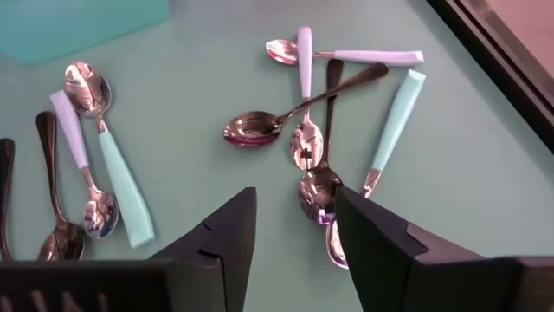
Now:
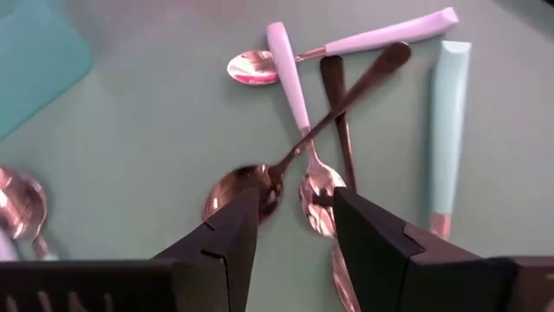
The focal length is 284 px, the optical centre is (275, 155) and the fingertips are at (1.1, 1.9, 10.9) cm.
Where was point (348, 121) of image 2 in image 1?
[336, 102]
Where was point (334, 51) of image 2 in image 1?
[339, 57]
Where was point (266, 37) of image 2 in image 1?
[296, 35]
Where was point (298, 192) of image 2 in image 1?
[290, 136]
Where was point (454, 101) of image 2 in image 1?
[405, 108]
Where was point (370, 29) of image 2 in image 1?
[367, 48]
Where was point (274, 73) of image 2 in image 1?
[296, 58]
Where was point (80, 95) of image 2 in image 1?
[150, 35]
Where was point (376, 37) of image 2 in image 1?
[369, 56]
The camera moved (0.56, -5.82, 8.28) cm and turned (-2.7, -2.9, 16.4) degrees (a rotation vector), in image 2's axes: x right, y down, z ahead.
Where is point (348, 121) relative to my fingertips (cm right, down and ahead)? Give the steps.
In image 1: (336, 102)
Lens distortion: small
With the camera's turn undone = (336, 102) rotated by (2.7, 2.9, -16.4) degrees = (332, 70)
Disparity in y = 70 - 121 = -51 px
Pixels from centre = 70 - 155 = -85 px
Depth = (focal length * move down - pixels from centre * move ahead) / disparity = (284 * (-5.82) - (-85) * 8.28) / (-51) = (-1652.88 - (-703.8)) / (-51) = -949.08 / (-51) = 18.6 cm
Right of the camera = (x - centre x) * depth / focal length = (348 - 275) * 18.6 / 284 = 4.8 cm
Down from the camera = (y - centre y) * depth / focal length = (121 - 155) * 18.6 / 284 = -2.2 cm
Offset = (right, down, depth) - fingertips = (4.8, -2.2, 18.6) - (1.1, 1.9, 10.9) = (3.7, -4.1, 7.7) cm
Between the fingers? no
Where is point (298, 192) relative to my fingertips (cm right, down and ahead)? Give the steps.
In image 1: (290, 136)
Lens distortion: small
With the camera's turn undone = (290, 136) rotated by (2.7, 2.9, -16.4) degrees = (296, 117)
Disparity in y = 117 - 192 = -75 px
Pixels from centre = 117 - 155 = -38 px
Depth = (focal length * move down - pixels from centre * move ahead) / disparity = (284 * (-5.82) - (-38) * 8.28) / (-75) = (-1652.88 - (-314.64)) / (-75) = -1338.24 / (-75) = 17.8 cm
Right of the camera = (x - centre x) * depth / focal length = (298 - 275) * 17.8 / 284 = 1.4 cm
Down from the camera = (y - centre y) * depth / focal length = (192 - 155) * 17.8 / 284 = 2.3 cm
Offset = (right, down, depth) - fingertips = (1.4, 2.3, 17.8) - (1.1, 1.9, 10.9) = (0.3, 0.4, 6.9) cm
Between the fingers? no
